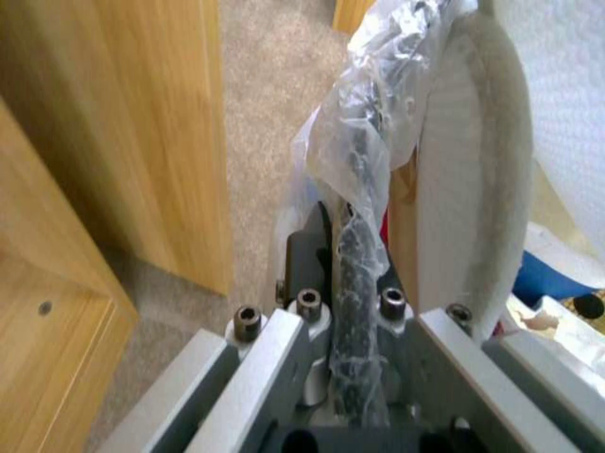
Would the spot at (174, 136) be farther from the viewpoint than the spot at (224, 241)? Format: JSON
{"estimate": false}
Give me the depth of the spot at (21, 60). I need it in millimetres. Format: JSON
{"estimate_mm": 282}
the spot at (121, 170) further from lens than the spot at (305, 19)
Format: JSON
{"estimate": false}
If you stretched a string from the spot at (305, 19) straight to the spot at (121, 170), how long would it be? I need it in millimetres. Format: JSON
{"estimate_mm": 735}
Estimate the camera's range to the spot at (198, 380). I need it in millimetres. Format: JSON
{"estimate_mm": 74}
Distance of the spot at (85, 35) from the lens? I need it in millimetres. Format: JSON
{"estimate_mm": 246}
